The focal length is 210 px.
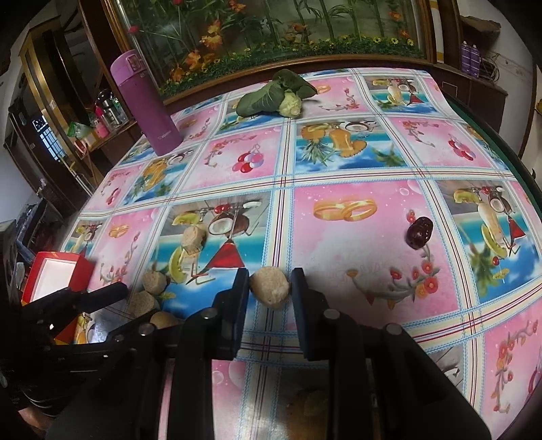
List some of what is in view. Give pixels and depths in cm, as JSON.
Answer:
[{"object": "dark red date", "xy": [419, 233], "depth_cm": 11.8}, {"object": "tan fruit", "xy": [270, 288], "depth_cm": 12.3}]

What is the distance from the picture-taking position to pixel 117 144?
3.857 feet

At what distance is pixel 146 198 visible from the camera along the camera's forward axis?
27.0 cm

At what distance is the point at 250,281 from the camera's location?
0.419 feet

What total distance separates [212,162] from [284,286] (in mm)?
211

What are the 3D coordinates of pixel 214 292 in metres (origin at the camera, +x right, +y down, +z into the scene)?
(-0.041, 0.053, 0.149)

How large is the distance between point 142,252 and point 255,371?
0.173m

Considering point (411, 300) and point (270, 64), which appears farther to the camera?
point (270, 64)

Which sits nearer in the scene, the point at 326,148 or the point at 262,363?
the point at 262,363

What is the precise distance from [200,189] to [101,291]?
16.3 centimetres

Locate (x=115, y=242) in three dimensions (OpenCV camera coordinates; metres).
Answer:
(-0.209, 0.026, 0.228)

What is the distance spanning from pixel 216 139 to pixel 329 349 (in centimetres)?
34.0

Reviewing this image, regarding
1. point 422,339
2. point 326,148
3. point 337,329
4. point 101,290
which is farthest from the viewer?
point 326,148

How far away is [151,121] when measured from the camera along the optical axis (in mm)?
306

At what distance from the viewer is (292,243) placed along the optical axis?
15.9cm

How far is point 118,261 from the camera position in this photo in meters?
0.204

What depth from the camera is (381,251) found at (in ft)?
0.438

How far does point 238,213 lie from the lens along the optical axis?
194 millimetres
